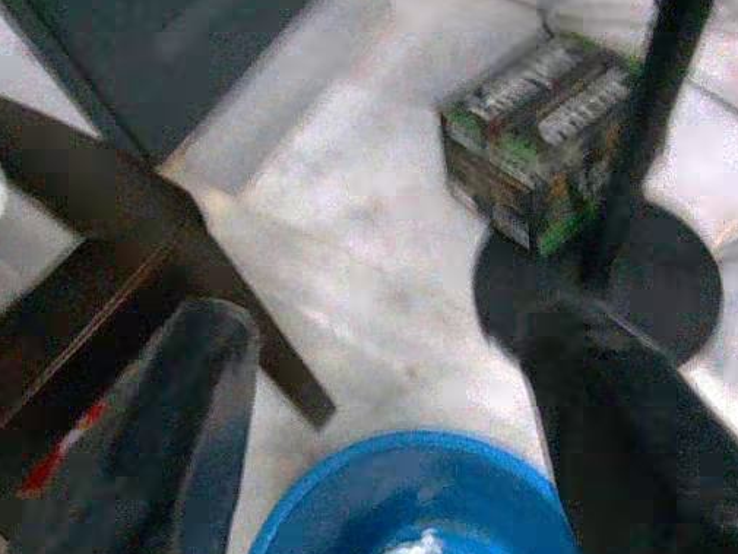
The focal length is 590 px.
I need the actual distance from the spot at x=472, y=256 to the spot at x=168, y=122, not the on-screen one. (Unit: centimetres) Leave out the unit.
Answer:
52.0
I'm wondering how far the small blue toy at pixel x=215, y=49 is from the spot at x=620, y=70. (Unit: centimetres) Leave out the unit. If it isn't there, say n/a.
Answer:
n/a
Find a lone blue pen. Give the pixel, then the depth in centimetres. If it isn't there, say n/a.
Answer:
n/a
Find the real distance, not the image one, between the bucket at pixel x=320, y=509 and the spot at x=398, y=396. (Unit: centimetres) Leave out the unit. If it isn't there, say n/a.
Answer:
26.0
